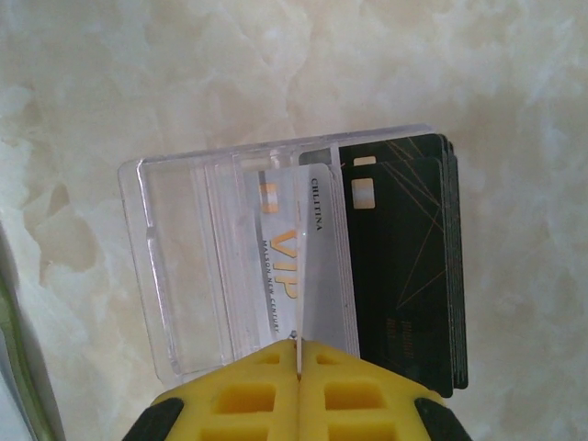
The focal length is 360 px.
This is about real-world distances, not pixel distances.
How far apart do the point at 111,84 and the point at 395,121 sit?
0.135 m

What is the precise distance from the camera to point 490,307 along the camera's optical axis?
0.689 feet

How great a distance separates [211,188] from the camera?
0.559 feet

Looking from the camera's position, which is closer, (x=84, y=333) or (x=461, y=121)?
(x=84, y=333)

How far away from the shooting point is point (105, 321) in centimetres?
16.9

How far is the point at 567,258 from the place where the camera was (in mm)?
217

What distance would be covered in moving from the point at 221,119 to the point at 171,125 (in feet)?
0.075

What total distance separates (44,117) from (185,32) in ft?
0.233

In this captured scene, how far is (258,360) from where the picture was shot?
79 millimetres

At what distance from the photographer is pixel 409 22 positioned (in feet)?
0.589

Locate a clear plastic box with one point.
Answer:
(194, 266)

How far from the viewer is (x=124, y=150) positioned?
0.529 feet

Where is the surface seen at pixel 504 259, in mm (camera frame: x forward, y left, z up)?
(208, -122, -20)

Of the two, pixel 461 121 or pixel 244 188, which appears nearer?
pixel 244 188

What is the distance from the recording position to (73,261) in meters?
0.163

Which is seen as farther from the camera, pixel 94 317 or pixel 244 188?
pixel 94 317

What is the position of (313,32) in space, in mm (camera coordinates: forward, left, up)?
(171, -9, 91)

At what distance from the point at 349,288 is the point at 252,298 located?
0.044 m
